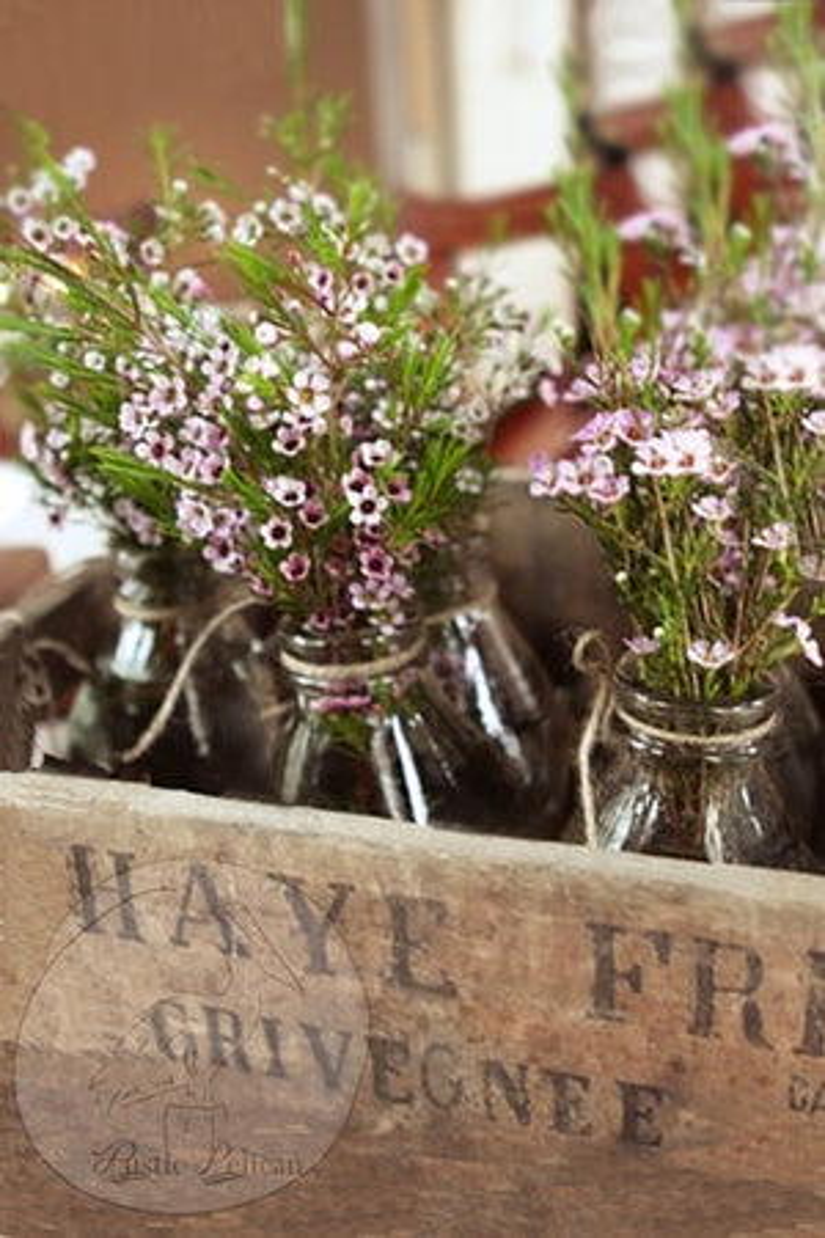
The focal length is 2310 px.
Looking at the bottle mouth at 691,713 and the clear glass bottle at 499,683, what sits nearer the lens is the bottle mouth.
